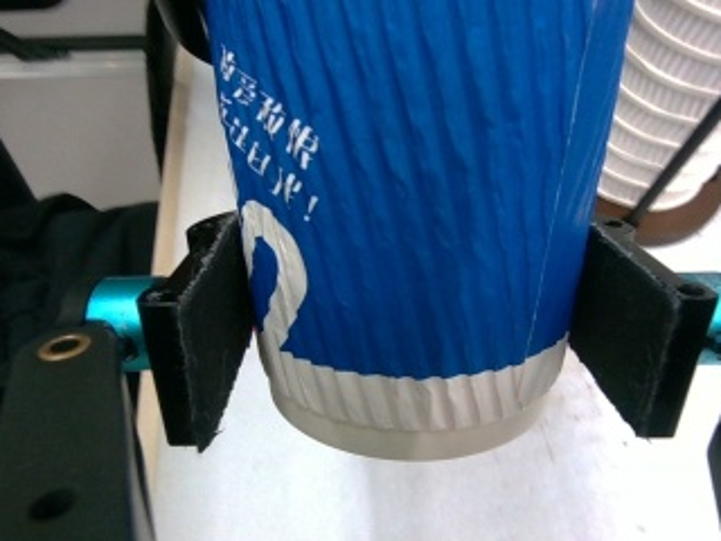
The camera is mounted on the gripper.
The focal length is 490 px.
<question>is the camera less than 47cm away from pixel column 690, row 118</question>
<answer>Yes.</answer>
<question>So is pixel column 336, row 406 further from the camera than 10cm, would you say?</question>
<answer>No.</answer>
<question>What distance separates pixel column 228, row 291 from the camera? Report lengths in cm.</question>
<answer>9.1cm from the camera.</answer>
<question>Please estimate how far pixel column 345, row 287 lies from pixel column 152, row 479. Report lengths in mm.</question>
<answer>About 169mm.</answer>
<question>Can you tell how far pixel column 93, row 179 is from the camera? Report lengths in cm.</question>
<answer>Approximately 118.9cm.</answer>
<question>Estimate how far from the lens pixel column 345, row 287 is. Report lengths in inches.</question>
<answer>About 3.0in.</answer>
